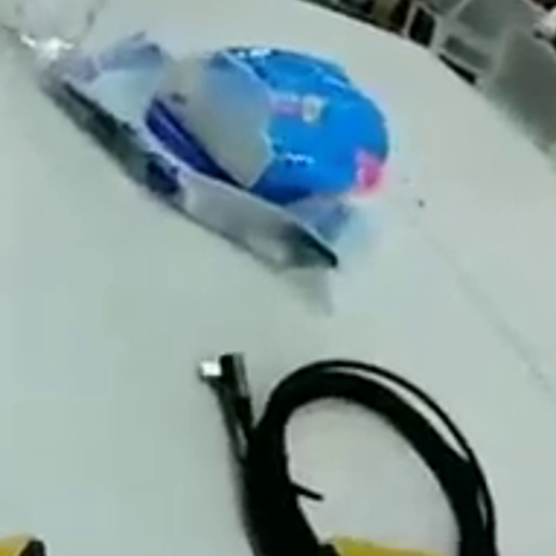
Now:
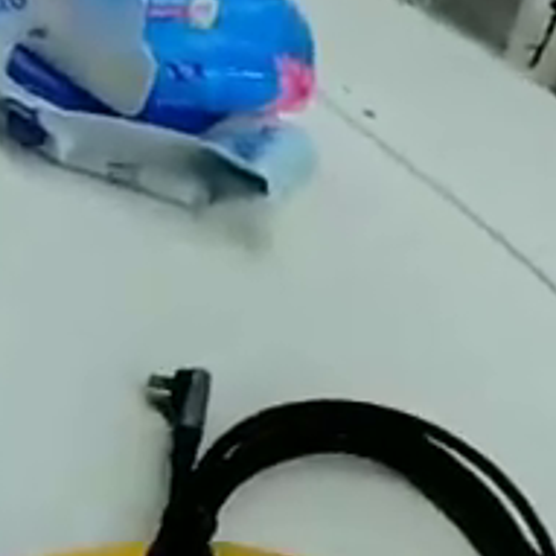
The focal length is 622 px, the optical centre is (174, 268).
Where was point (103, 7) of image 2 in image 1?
[237, 95]
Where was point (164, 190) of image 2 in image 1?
[262, 250]
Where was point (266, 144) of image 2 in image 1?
[340, 225]
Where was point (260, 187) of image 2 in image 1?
[332, 262]
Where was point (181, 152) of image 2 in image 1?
[278, 223]
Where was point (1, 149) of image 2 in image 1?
[136, 189]
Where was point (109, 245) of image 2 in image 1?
[218, 286]
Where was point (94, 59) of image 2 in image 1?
[225, 138]
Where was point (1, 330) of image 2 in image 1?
[143, 337]
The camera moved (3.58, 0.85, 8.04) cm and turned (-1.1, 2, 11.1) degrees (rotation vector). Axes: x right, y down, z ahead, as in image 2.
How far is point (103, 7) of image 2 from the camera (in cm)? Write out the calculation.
Same point in image 1: (237, 95)
Lens distortion: too large to triangulate
Estimated depth ~ 25.8 cm
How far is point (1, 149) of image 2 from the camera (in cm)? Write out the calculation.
Same point in image 1: (136, 189)
Lens distortion: too large to triangulate
Estimated depth ~ 25.7 cm
